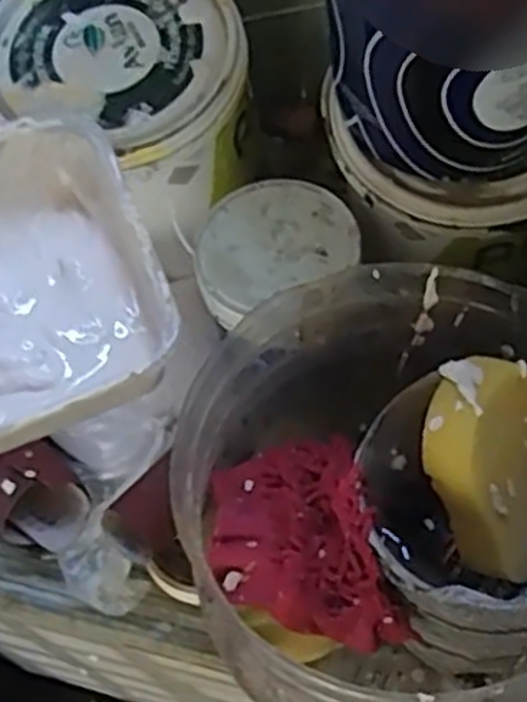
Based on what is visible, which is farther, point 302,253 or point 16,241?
point 302,253

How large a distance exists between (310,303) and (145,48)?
0.719 feet

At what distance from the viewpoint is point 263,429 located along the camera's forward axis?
57.1 centimetres

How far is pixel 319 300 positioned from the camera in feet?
1.60

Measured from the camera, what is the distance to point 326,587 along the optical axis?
1.480 ft

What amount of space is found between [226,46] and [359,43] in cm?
15.8

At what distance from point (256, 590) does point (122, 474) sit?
0.571 ft

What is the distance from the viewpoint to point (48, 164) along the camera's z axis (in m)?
0.35

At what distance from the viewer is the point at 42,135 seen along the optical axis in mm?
335

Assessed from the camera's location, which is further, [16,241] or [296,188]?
[296,188]

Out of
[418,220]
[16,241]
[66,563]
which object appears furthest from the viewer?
[66,563]

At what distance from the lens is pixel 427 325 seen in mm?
511

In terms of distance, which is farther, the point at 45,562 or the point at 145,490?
the point at 45,562

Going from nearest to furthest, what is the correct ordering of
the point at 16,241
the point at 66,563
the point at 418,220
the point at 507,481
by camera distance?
the point at 16,241 < the point at 507,481 < the point at 418,220 < the point at 66,563

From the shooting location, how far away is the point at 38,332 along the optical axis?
1.081 ft

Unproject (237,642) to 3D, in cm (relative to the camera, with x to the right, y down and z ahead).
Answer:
(-1.3, 15.0, 44.2)

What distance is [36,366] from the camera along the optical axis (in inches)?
12.66

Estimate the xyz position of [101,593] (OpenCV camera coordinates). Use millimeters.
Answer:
(-108, 165, 593)

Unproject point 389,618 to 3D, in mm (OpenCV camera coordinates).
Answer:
(67, 141, 444)

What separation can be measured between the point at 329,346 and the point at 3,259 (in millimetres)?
222

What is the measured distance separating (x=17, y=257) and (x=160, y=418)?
0.26m

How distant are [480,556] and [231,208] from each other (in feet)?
0.88

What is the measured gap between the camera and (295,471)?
491 mm
